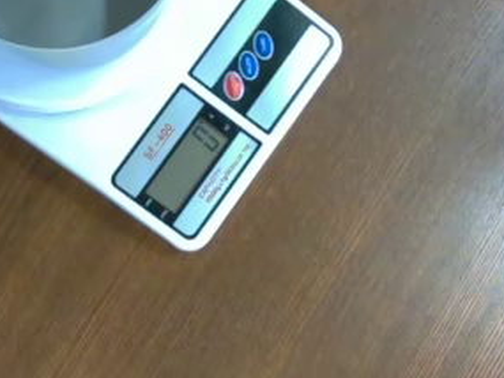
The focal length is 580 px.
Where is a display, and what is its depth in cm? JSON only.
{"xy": [198, 149], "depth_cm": 31.5}
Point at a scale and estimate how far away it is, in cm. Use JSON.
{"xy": [163, 122], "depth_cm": 31.2}
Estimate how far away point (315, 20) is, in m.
0.322
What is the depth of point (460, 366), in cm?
32.5
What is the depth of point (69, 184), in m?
0.331
